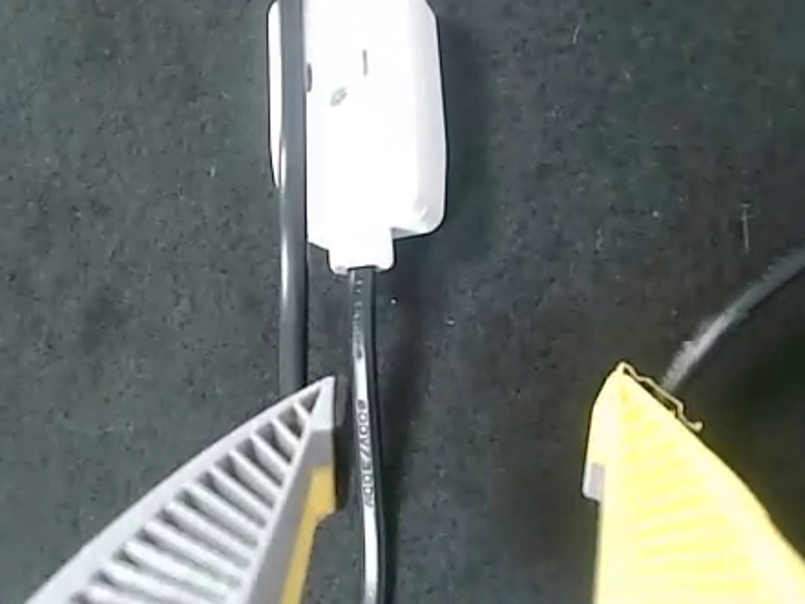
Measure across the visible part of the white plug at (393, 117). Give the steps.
Real size ≈ 2.6 cm
Edges: (307, 119), (442, 117)
Apparent size = √((442 − 307)² + (119 − 117)²) = 135 px
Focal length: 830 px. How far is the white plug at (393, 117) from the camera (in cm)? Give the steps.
Distance from the camera = focal length × real size ÷ apparent size = 830 × 2.6 ÷ 135 = 16.0 cm
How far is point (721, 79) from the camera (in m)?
0.148
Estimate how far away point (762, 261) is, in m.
0.139
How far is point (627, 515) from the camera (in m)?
0.098
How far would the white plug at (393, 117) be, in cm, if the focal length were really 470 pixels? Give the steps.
Distance from the camera = focal length × real size ÷ apparent size = 470 × 2.6 ÷ 135 = 9.1 cm
